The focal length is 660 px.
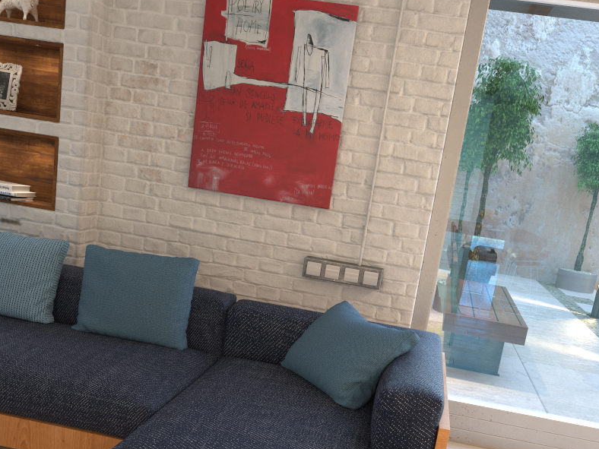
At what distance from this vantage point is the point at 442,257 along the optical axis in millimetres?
3412

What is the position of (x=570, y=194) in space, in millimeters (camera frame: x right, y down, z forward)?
(1331, -147, 3276)

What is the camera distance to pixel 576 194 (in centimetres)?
327

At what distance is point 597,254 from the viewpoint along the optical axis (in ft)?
10.7

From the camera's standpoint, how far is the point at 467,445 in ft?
11.0

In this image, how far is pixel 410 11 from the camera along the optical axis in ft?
10.8

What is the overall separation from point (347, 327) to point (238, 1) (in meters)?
1.70

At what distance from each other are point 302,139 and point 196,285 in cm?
95

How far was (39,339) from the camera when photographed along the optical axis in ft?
9.21

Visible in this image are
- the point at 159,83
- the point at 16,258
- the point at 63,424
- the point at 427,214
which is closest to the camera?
the point at 63,424

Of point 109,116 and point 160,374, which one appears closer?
point 160,374

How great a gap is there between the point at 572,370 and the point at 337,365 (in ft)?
4.79

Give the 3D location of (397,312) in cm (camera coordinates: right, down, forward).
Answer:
(51, 45, 337)

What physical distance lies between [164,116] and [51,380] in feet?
5.23

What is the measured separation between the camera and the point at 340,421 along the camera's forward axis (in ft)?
7.70

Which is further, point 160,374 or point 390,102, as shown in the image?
point 390,102

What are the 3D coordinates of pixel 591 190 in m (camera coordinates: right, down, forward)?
(1.42, -0.16, 3.26)

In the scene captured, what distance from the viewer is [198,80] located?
3.51 meters

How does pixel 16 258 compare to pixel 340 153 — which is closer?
pixel 16 258

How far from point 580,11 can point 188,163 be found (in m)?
2.02

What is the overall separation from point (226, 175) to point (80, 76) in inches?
33.0

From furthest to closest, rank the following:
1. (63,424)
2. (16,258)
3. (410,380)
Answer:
(16,258) → (63,424) → (410,380)

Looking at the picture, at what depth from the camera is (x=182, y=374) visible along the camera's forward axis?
2725 mm
